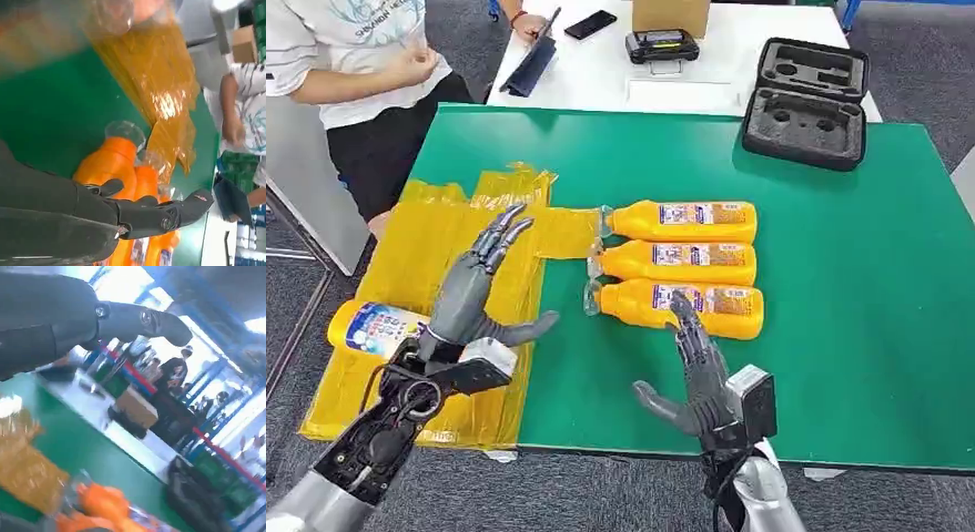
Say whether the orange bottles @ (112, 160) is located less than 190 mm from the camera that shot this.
No.
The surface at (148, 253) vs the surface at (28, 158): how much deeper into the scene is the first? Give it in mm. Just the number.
85
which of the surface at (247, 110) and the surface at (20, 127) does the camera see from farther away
surface at (247, 110)
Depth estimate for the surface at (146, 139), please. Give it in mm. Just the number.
486
